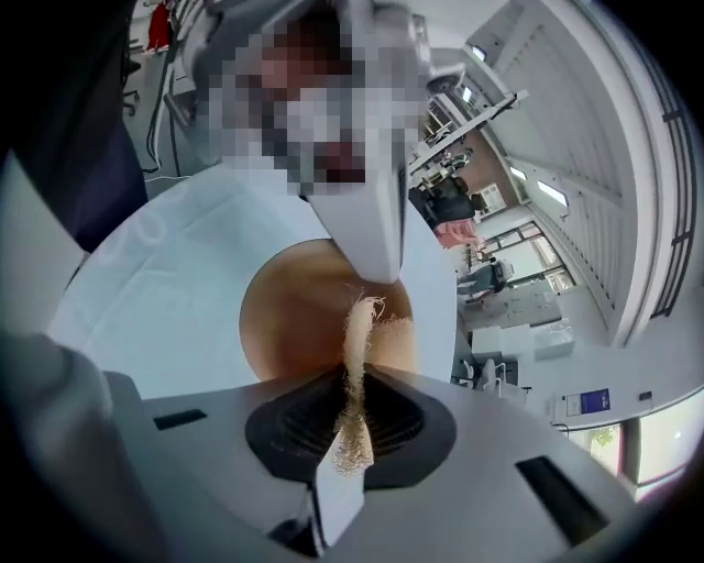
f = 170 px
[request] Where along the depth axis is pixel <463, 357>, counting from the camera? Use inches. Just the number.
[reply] 83.4
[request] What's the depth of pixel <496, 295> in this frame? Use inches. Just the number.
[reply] 108.4
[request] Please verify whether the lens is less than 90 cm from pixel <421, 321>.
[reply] yes
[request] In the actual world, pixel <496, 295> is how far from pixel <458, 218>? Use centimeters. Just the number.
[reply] 216.7
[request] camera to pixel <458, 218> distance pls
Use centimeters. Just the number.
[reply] 173.8
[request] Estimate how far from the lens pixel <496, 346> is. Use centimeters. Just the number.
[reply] 207.4
